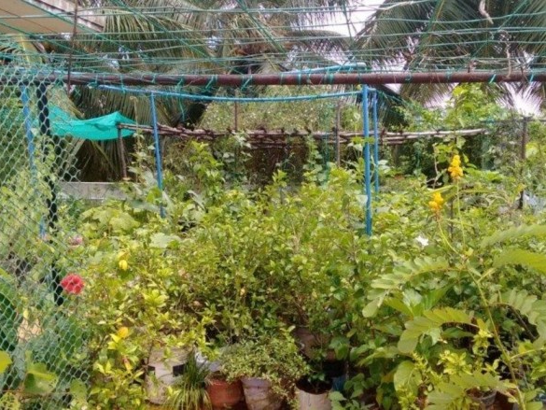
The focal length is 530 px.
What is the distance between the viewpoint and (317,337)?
2762mm

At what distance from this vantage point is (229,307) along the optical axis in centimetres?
291

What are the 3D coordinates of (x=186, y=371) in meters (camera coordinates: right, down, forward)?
(-0.45, 0.86, 2.77)

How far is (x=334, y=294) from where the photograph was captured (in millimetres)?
2507

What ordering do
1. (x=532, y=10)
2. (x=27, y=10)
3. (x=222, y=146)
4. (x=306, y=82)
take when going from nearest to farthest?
(x=306, y=82) → (x=27, y=10) → (x=222, y=146) → (x=532, y=10)

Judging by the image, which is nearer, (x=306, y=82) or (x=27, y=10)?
(x=306, y=82)

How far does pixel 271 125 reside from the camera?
27.1 ft

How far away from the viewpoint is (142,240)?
10.3ft

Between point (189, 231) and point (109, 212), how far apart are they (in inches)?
57.5

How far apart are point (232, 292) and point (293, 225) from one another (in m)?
0.50

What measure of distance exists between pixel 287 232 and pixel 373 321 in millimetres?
737

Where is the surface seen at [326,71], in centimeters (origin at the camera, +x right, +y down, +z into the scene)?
(26, -65, 258)

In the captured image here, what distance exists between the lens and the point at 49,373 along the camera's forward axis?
222 cm

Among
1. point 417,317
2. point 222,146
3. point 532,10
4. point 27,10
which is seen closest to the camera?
point 417,317

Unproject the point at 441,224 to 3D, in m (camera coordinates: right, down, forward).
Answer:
(0.80, 0.09, 2.49)

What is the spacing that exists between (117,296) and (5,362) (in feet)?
2.63

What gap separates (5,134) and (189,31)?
992 mm

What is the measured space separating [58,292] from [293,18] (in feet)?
28.8

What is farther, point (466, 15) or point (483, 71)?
point (466, 15)

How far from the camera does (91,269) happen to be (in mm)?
2638

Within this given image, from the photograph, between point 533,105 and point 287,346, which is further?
point 533,105

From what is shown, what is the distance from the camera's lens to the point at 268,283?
9.77 feet

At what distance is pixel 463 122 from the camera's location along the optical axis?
22.8ft
